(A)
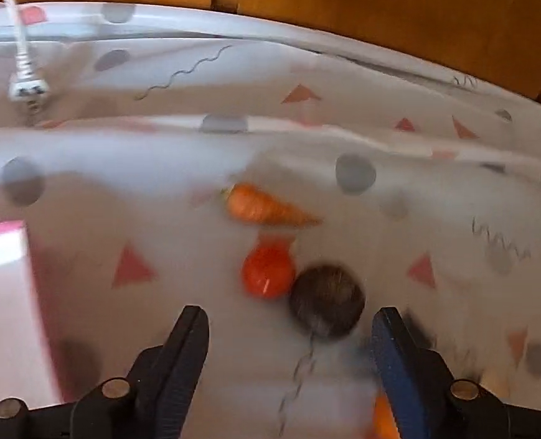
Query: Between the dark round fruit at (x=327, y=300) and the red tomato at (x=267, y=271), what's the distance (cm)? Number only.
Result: 3.5
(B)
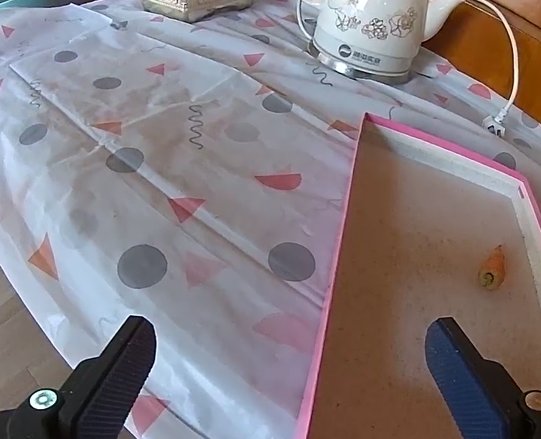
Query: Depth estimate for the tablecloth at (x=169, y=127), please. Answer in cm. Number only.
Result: 32.5
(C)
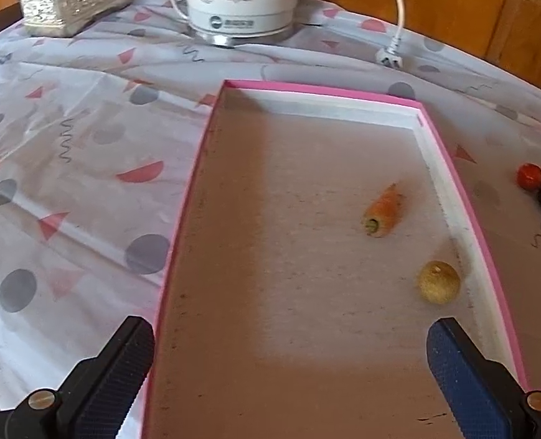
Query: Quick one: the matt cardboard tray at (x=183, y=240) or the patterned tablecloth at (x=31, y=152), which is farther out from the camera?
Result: patterned tablecloth
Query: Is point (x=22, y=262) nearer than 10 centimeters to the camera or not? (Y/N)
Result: N
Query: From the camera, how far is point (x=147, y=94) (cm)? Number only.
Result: 35.9
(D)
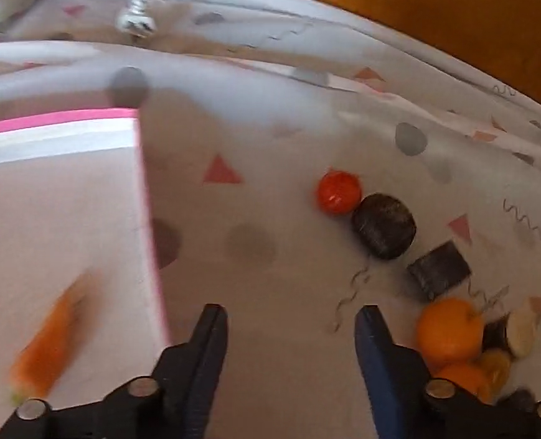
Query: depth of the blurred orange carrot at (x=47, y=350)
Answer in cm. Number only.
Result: 14.3
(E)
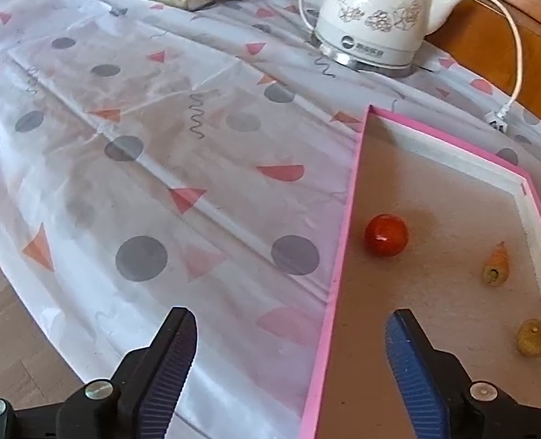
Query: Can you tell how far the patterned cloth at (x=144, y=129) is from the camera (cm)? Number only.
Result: 29.6
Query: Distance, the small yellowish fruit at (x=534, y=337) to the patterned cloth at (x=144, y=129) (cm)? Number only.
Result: 33.1
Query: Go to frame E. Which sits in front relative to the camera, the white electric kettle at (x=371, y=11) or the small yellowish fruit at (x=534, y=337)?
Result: small yellowish fruit
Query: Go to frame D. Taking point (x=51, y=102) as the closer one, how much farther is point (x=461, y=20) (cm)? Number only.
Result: 11.1
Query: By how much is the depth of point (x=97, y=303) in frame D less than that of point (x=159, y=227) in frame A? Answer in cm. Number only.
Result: 4.5
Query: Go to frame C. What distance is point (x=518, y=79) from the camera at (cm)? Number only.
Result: 43.6
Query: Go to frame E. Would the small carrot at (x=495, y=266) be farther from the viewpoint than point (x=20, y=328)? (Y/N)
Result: N
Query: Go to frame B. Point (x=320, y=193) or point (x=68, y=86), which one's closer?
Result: point (x=320, y=193)
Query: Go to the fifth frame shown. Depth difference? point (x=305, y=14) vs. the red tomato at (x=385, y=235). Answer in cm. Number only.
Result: 29.2
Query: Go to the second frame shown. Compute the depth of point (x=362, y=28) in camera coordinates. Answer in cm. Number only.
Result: 42.9
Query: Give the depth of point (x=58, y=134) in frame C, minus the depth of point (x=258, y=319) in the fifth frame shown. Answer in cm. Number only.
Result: 11.2
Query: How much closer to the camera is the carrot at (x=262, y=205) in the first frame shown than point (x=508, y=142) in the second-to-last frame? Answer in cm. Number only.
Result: 7.4
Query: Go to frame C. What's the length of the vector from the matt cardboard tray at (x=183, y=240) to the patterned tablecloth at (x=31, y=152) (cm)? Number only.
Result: 19.8
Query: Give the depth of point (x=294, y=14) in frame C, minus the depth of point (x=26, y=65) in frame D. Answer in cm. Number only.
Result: 28.8
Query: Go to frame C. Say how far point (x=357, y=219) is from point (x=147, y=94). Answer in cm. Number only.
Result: 24.4
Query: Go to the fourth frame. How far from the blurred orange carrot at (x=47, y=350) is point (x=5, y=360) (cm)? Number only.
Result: 3.3
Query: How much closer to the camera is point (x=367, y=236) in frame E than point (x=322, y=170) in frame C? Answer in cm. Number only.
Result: 5.2
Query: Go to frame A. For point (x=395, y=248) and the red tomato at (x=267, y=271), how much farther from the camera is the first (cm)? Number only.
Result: 4.9
